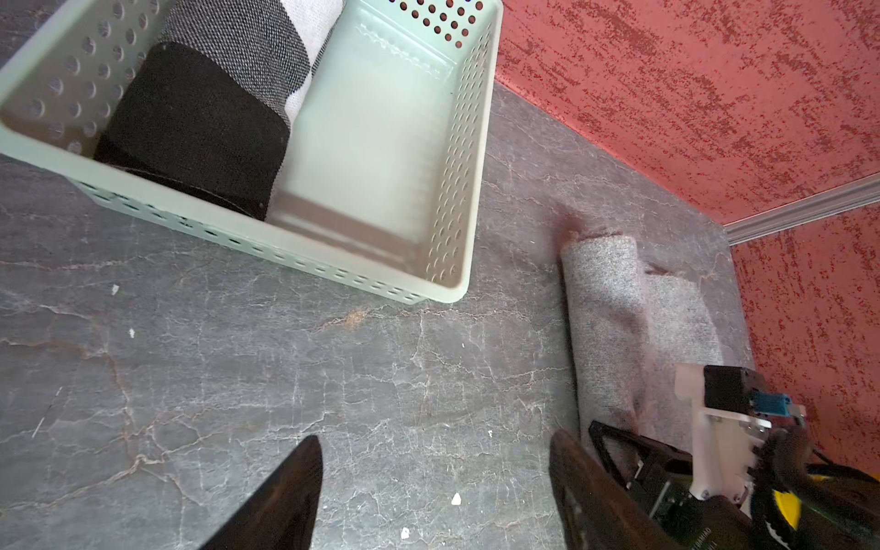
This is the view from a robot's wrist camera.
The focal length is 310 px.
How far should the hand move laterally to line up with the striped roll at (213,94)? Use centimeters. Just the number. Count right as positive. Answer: -13.9
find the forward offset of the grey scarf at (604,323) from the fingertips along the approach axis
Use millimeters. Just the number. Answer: 219
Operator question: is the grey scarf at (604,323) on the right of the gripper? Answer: yes
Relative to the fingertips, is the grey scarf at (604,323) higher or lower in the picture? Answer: higher
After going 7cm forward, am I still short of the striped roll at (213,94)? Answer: yes
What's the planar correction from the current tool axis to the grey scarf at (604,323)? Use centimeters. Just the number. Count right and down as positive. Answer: (18.6, 11.4)
